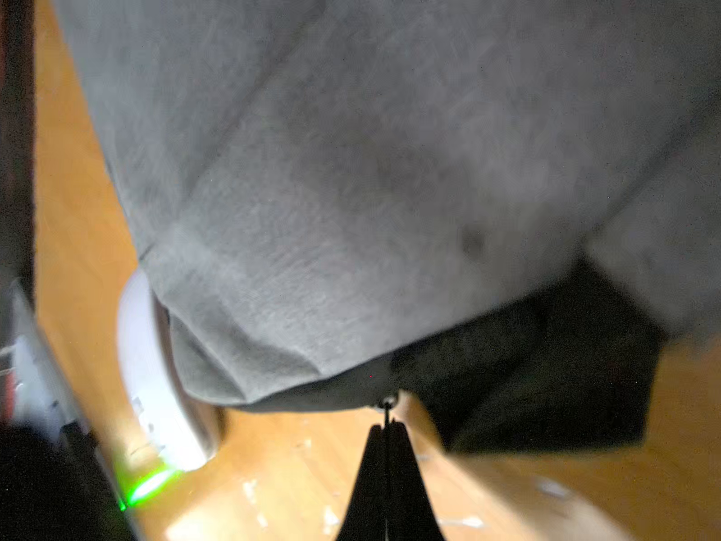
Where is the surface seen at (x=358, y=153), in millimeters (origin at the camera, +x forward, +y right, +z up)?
(71, 0, 26)

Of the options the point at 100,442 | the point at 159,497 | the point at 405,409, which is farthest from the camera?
the point at 100,442

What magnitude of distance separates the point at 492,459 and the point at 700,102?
92mm

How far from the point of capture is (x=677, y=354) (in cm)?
6.3

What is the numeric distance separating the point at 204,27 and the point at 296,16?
0.103 ft

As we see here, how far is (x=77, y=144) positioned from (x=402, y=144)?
28.3cm

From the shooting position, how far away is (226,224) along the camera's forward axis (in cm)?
8.7

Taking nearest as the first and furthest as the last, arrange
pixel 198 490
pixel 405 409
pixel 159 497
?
pixel 405 409 < pixel 198 490 < pixel 159 497

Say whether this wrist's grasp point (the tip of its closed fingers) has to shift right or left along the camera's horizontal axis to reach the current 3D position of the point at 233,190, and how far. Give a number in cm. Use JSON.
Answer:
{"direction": "left", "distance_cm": 4.0}

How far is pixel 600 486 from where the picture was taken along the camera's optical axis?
75 mm

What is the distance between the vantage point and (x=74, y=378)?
0.327m

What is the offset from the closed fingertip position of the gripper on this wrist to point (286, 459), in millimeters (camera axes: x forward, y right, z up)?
(51, -40, -33)

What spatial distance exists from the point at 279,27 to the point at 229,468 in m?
0.198

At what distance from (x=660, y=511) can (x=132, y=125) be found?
0.612 feet

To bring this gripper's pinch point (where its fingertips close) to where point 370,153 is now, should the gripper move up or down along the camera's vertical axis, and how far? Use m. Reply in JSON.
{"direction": "up", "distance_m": 0.076}

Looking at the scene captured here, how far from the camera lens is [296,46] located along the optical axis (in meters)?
0.074

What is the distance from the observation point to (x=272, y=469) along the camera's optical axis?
0.154 metres

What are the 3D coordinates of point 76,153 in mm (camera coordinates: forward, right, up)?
(238, -212, 82)

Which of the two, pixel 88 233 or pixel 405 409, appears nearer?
pixel 405 409

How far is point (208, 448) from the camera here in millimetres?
164

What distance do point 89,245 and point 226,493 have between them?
8.00 inches

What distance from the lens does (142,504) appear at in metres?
0.269

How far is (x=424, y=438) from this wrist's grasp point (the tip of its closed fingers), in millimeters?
17

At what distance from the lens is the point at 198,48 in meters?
0.089

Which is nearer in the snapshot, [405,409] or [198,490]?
[405,409]

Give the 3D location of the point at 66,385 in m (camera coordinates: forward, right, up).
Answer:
(0.346, -0.319, -0.117)
